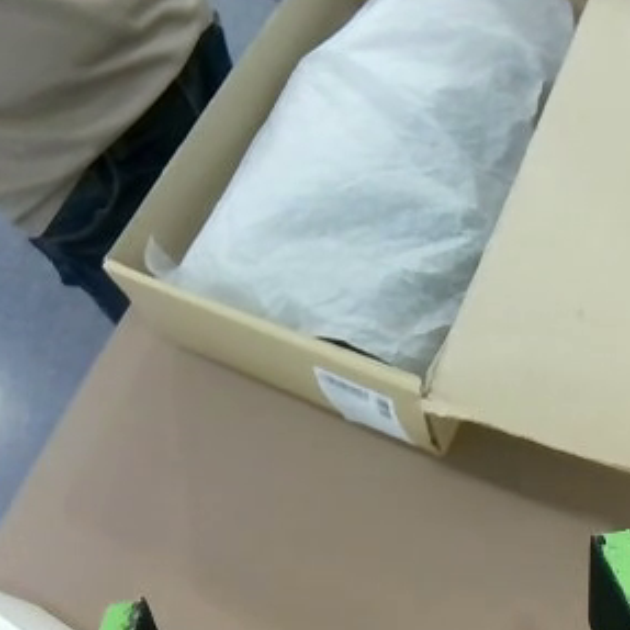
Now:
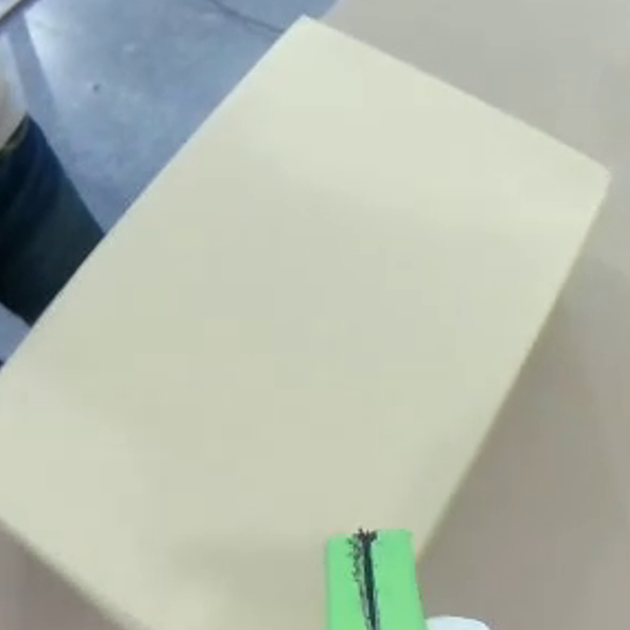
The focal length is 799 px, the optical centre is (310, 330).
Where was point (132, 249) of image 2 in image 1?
[236, 87]
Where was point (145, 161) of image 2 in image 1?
hidden
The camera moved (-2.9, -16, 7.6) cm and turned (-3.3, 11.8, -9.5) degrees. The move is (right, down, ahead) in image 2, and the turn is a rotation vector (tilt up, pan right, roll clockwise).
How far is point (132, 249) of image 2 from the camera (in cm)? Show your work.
Match in image 1: (236, 87)
Lens distortion: too large to triangulate
Depth by eye ≈ 40.2 cm
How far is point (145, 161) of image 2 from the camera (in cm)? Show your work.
Match in image 1: hidden, so can't triangulate
Depth by eye ≈ 164.8 cm
